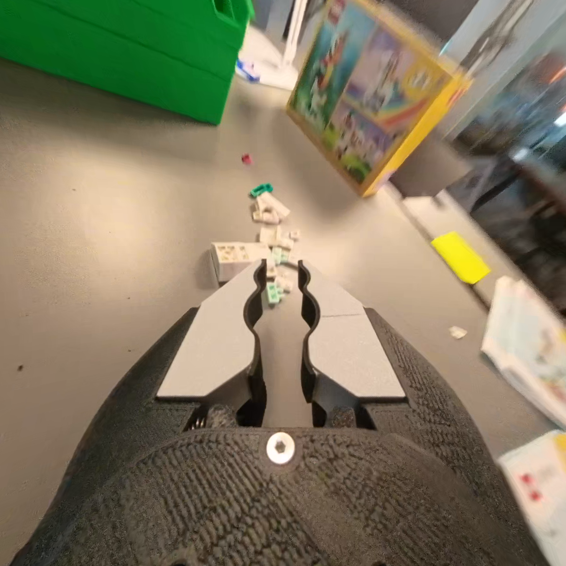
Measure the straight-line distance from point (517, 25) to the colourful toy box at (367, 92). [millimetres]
approx. 5430mm

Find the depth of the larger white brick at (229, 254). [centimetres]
approx. 17.6cm

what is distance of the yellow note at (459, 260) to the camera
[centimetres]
approx. 33.9cm

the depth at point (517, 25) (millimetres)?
approx. 3255mm

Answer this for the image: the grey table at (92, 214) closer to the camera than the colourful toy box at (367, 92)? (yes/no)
yes

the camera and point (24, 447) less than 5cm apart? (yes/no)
no

